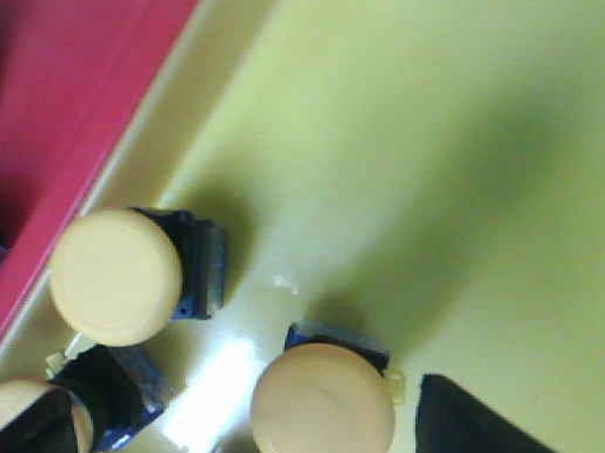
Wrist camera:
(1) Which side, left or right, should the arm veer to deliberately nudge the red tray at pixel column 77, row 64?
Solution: left
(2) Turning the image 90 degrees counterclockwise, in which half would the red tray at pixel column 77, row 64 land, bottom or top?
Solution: bottom
